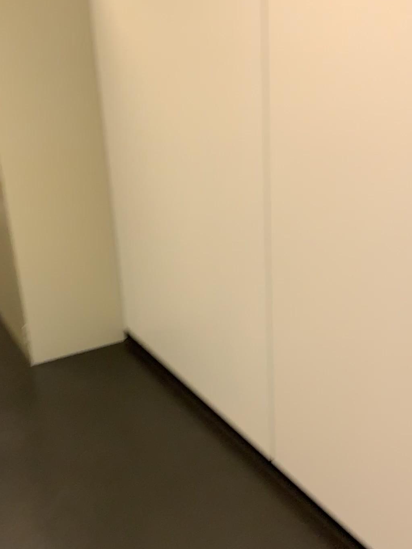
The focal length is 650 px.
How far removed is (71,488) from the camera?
7.32 ft

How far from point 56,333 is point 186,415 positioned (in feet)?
2.94

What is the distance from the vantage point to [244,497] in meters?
2.16

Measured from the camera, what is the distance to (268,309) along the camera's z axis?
2.07 metres

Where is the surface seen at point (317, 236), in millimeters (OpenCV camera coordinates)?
(302, -102, 1767)

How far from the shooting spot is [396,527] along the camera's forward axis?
1720mm

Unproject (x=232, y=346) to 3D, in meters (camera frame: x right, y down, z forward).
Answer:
(0.10, 0.26, 2.36)

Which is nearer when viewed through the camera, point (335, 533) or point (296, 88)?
point (296, 88)

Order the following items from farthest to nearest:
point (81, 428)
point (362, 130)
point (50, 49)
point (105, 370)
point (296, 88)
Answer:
point (105, 370), point (50, 49), point (81, 428), point (296, 88), point (362, 130)

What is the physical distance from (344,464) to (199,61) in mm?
1341

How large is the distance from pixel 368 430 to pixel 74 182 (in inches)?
73.4

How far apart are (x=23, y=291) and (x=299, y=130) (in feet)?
5.88

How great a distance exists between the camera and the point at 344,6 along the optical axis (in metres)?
1.49

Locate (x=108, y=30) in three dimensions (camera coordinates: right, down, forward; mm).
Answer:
(-417, -1038, 2754)

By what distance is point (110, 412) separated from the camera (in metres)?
2.70

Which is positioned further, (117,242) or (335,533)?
(117,242)

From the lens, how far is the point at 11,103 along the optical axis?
2.80 meters

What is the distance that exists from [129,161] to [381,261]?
1.56 meters

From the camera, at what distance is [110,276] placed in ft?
10.8

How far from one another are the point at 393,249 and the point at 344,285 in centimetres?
22

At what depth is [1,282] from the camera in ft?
11.2

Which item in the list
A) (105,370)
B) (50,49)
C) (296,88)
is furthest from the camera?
(105,370)
